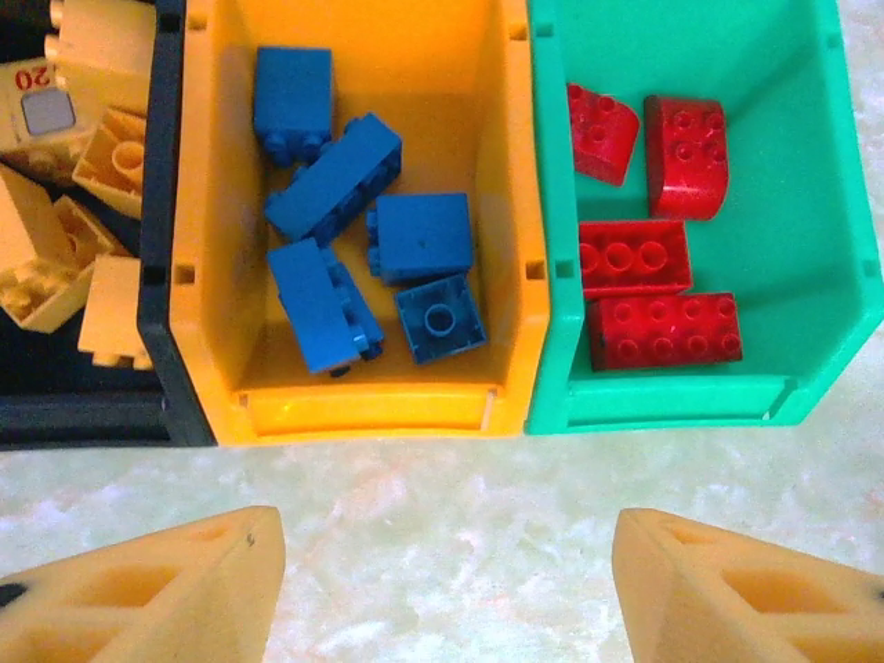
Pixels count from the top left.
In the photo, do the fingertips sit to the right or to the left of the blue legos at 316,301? right
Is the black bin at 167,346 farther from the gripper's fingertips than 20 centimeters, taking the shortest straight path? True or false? false
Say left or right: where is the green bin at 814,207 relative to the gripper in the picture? right
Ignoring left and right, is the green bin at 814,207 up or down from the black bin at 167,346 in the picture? up
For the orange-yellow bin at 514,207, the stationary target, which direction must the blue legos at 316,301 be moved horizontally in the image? right
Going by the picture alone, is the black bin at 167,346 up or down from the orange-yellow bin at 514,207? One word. down
